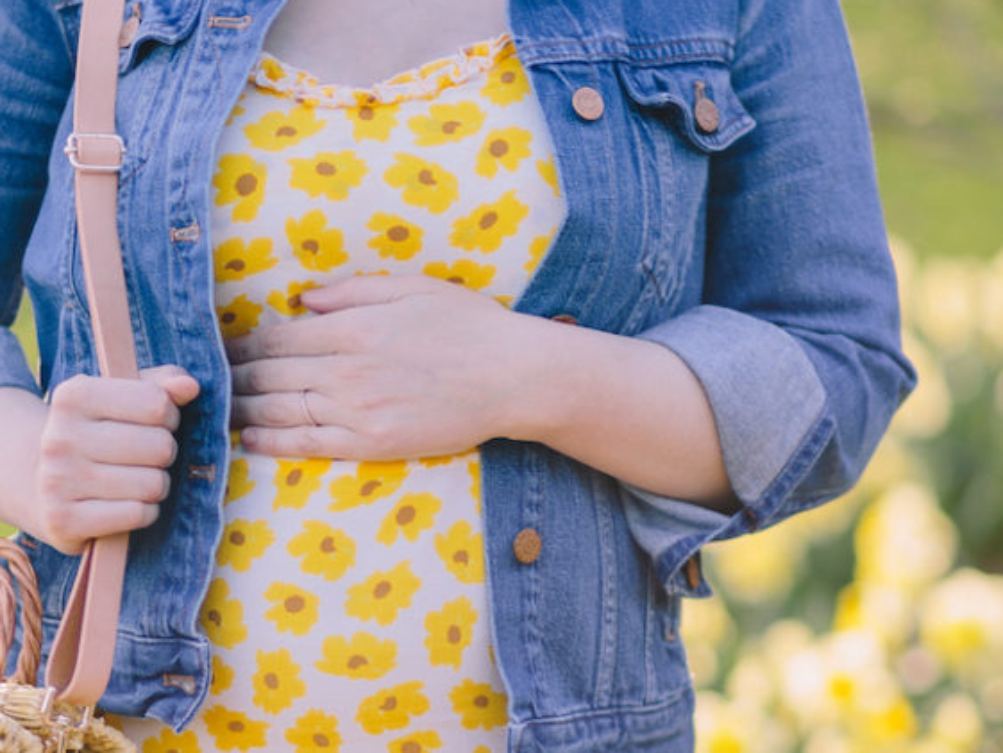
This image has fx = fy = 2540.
Compute the depth of the point at (810, 42) in camera coordinates. Roughly is fine.
139 cm.
The denim chest pocket near (674, 172) — depth? Roughly is fine.
135 cm.
How far from the camera would you say the basket handle near (4, 626) is? Roughly is fine.
131 cm.
Calculate the distance from the basket handle near (4, 626) to the denim chest pocket near (674, 172). Roughly is fine.
42 cm.
Measure the straight-line distance from the point at (614, 188) to the ruffled neckline near (387, 86). Roughly is fine.
13 cm.
What depth would a depth sensor at the camera report for the ruffled neckline? Roughly is fine.
132 cm.
